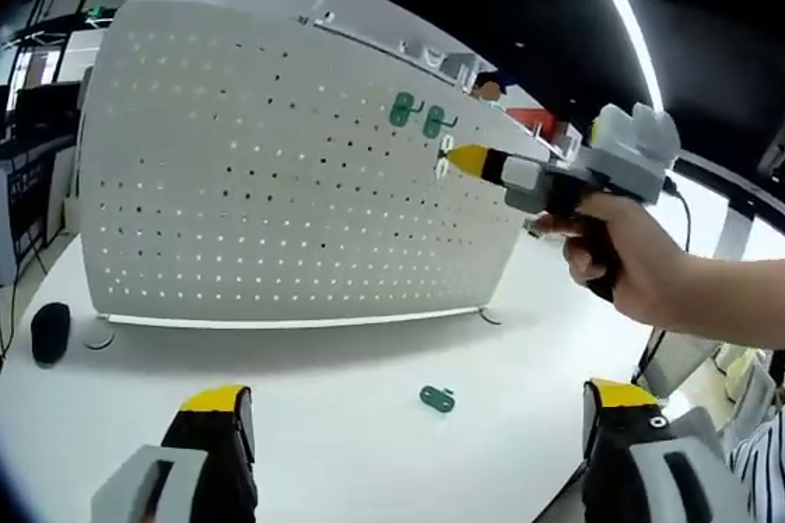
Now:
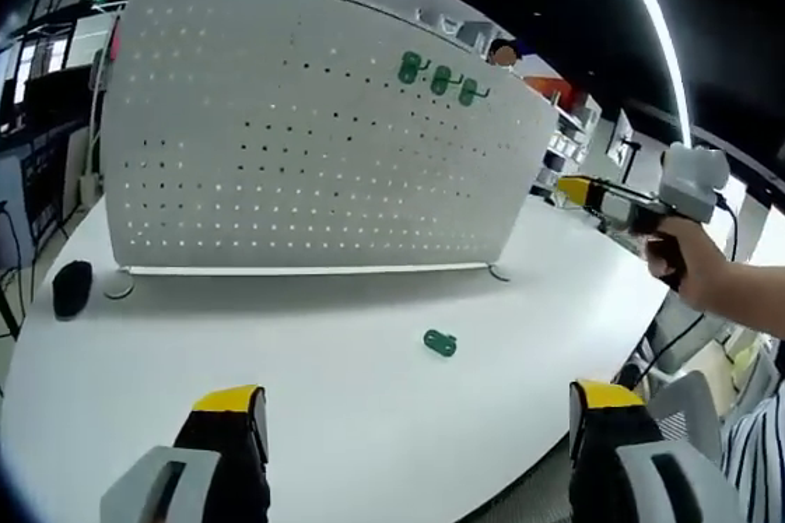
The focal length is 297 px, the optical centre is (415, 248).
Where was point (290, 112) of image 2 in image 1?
[275, 156]
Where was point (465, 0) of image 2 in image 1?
[449, 32]
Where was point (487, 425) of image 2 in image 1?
[491, 479]
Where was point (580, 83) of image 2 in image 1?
[560, 111]
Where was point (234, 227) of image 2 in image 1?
[216, 279]
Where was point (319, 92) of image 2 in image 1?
[306, 135]
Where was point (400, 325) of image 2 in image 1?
[395, 381]
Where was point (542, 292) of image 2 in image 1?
[535, 333]
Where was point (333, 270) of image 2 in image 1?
[322, 322]
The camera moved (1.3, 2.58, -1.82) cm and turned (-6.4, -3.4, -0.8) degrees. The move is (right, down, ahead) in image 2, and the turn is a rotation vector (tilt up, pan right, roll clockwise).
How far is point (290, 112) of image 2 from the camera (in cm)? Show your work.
Match in image 1: (275, 156)
Lens distortion: too large to triangulate
Depth ≈ 29.4 cm
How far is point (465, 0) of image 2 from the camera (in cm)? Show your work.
Match in image 1: (449, 32)
Lens distortion: too large to triangulate
Depth ≈ 238.9 cm
